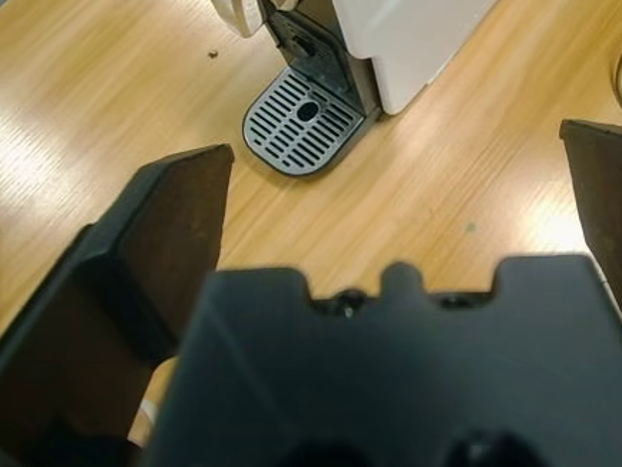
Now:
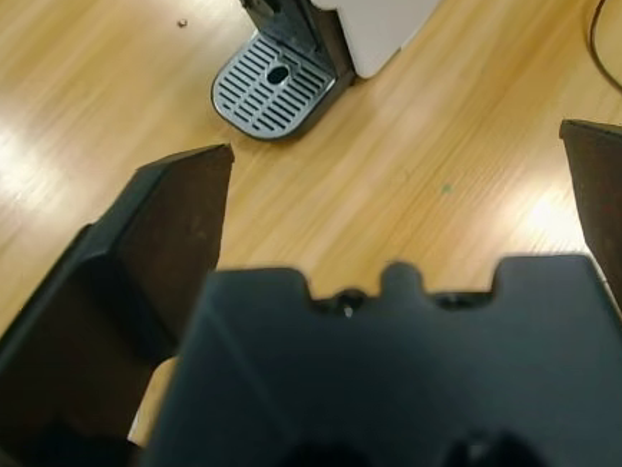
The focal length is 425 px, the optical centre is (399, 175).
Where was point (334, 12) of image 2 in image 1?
[369, 60]
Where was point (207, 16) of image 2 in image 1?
[237, 47]
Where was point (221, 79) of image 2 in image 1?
[252, 114]
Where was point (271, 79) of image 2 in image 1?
[301, 115]
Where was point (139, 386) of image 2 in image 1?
on the gripper
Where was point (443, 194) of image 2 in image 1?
[468, 232]
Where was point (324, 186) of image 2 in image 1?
[350, 221]
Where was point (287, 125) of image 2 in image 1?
[316, 162]
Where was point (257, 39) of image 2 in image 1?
[288, 75]
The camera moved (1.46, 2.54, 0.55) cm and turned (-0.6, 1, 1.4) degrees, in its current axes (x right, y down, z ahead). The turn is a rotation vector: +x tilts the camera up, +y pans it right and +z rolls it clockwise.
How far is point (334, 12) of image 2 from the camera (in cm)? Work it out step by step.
Match in image 1: (369, 60)
Lens distortion: small
Corrected for the turn = (369, 60) rotated by (0.6, -1, -1.4) degrees = (359, 56)
Shift in y = 56 - 12 = 44 px
Pixels from centre = 56 - 175 = -119 px
Depth = (focal length × move down - pixels from centre × move ahead) / shift = (425 × 2.54 - (-119) × 0.55) / 44 = (1079.5 - (-65.45)) / 44 = 1144.95 / 44 = 26.0 cm
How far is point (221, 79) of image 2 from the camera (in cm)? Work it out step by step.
Match in image 1: (252, 114)
Lens distortion: small
Corrected for the turn = (252, 114) rotated by (0.6, -1, -1.4) degrees = (242, 113)
Shift in y = 113 - 79 = 34 px
Pixels from centre = 113 - 175 = -62 px
Depth = (focal length × move down - pixels from centre × move ahead) / shift = (425 × 2.54 - (-62) × 0.55) / 34 = (1079.5 - (-34.1)) / 34 = 1113.6 / 34 = 32.8 cm
